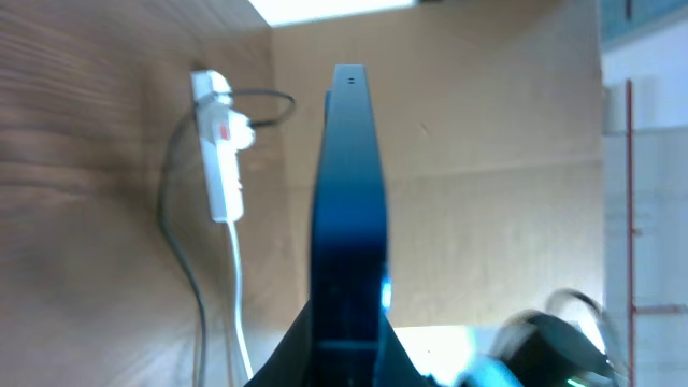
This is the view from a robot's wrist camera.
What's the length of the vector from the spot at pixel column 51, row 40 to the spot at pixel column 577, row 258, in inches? 40.2 in
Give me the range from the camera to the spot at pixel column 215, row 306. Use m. 0.483 m
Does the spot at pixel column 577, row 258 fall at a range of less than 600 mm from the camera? Nope
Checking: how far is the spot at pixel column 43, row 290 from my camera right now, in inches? 9.3 in
